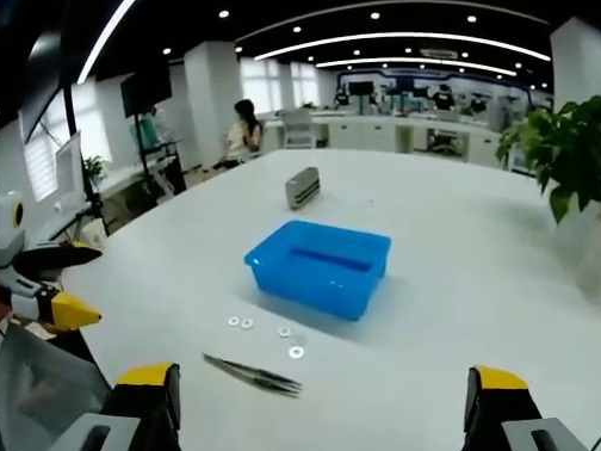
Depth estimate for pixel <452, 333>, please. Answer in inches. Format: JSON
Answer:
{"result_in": 9.0}
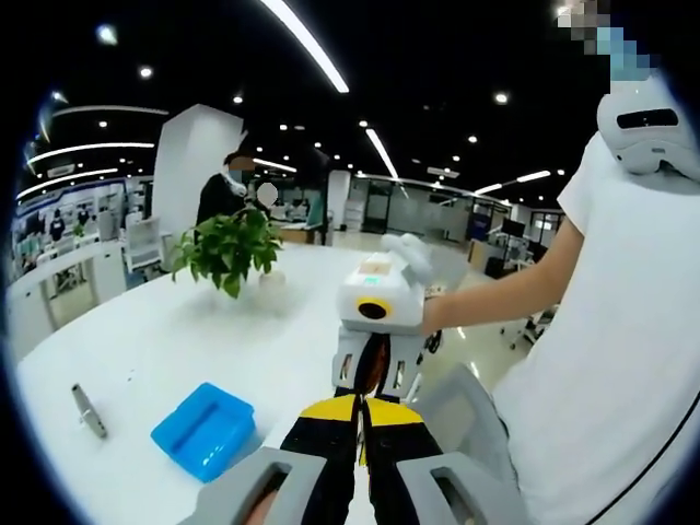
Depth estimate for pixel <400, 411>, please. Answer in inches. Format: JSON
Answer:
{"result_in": 3.4}
